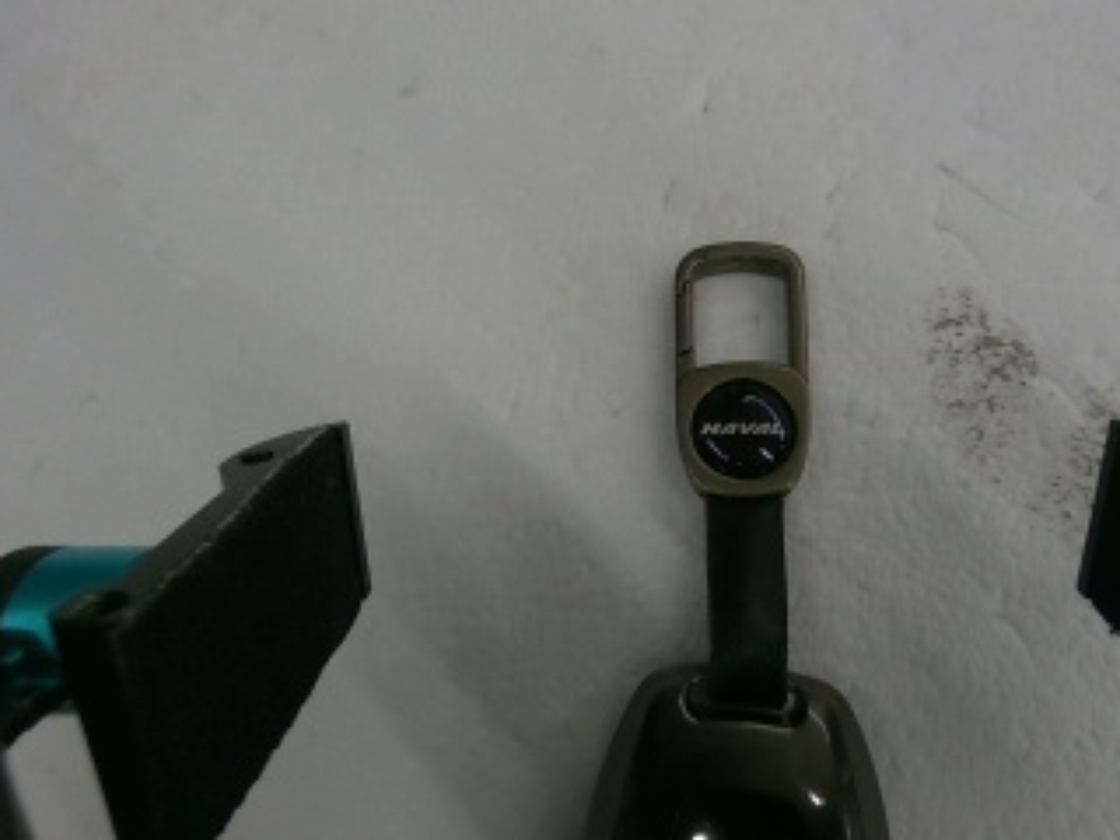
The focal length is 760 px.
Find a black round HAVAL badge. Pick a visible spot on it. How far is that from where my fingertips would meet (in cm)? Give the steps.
Where the fingertips would meet: at (699, 463), depth ≈ 11.2 cm
Black round HAVAL badge: at (740, 418), depth ≈ 11.5 cm
Ahead = object depth - fingertip depth = 11.5 - 11.2 = 0.3 cm
Right of the fingertips ≈ 0.6 cm
Down from the fingertips ≈ -0.7 cm
Straight-line distance = sqrt(ahead^2 + right^2 + down^2) = sqrt(0.3^2 + 0.6^2 + (-0.7)^2) = 1.0 cm
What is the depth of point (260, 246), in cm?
13.7
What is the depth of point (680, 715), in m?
0.099
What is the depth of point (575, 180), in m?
0.135
